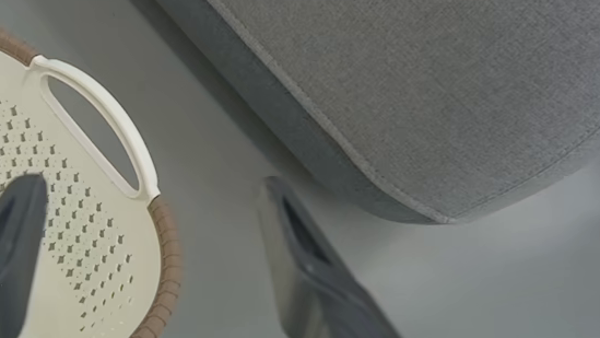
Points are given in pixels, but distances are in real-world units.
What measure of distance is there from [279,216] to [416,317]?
503 mm

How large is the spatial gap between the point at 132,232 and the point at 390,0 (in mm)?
237

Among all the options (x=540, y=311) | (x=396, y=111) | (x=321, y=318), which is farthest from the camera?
(x=540, y=311)

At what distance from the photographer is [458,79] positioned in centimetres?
39.9

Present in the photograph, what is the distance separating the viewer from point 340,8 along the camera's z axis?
0.413 metres

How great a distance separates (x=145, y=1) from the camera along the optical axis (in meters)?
0.572

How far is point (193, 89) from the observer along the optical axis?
556 millimetres

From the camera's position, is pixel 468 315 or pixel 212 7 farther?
pixel 468 315

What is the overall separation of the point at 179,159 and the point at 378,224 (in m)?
0.234

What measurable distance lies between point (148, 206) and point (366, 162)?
0.213 meters

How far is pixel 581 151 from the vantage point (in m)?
0.425

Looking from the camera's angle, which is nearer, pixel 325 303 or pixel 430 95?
pixel 325 303

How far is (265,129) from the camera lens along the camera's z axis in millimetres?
583

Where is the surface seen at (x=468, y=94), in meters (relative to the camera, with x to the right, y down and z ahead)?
(0.109, -0.050, 0.402)

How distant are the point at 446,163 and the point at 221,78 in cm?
25.4

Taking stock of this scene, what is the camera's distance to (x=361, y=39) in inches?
16.40

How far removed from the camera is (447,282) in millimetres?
634

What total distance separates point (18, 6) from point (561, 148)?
470 millimetres

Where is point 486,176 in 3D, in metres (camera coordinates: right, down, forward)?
(0.130, 0.006, 0.435)

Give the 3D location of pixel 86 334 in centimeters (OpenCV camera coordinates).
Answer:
(-13.6, 11.0, 32.8)

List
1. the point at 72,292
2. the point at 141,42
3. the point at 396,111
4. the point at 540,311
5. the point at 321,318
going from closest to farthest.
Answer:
the point at 321,318, the point at 72,292, the point at 396,111, the point at 141,42, the point at 540,311

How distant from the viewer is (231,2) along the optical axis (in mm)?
453

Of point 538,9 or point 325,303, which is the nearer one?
point 325,303
